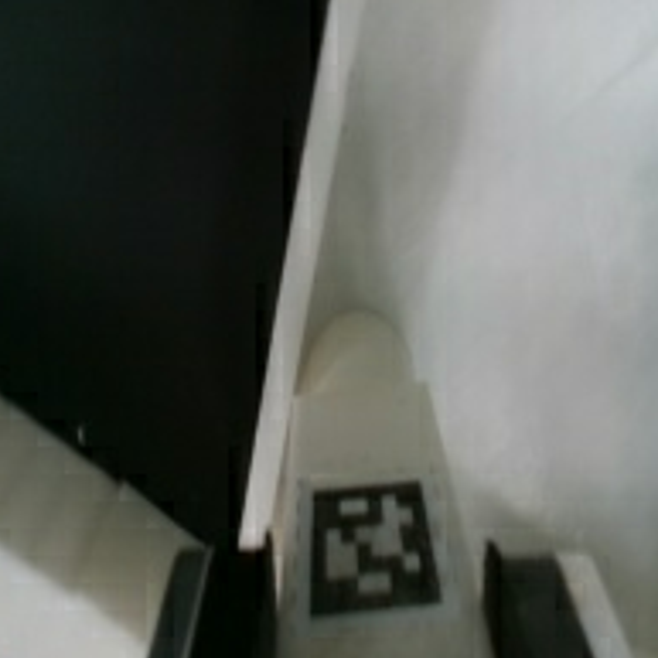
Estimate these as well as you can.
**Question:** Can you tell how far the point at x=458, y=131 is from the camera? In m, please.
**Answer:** 0.13m

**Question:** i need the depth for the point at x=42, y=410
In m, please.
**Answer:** 0.15m

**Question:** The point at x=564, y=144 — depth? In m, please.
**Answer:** 0.13m

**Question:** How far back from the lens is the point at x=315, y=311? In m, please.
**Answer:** 0.14m

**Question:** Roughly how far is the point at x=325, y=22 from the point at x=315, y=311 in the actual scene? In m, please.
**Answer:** 0.04m

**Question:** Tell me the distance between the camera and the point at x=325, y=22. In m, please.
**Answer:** 0.13m

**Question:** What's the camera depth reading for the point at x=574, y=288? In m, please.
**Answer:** 0.14m

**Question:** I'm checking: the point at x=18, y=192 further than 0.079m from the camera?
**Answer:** yes

